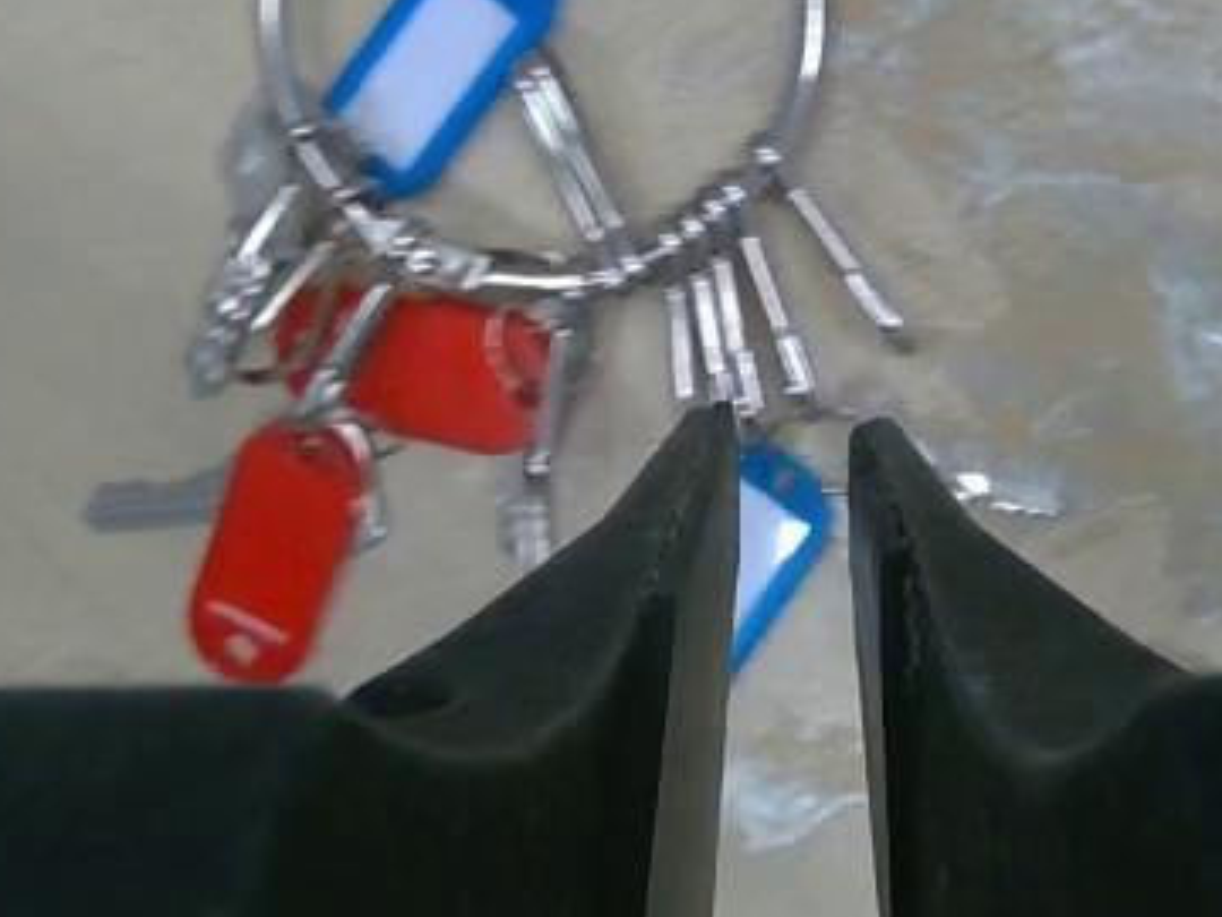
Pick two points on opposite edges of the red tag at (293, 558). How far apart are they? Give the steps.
Real size ≈ 2.3 cm
Endpoints: (211, 533), (341, 573)
Size in pixels = √((341 − 211)² + (573 − 533)²) = 136 px
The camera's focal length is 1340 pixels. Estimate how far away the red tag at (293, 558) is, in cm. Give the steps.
Distance from the camera = focal length × real size / size in pixels = 1340 × 2.3 / 136 = 22.7 cm
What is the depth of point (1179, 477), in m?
0.199
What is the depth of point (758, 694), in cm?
21.3
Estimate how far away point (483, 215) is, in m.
0.209
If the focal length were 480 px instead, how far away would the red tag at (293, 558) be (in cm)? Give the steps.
Distance from the camera = focal length × real size / size in pixels = 480 × 2.3 / 136 = 8.1 cm
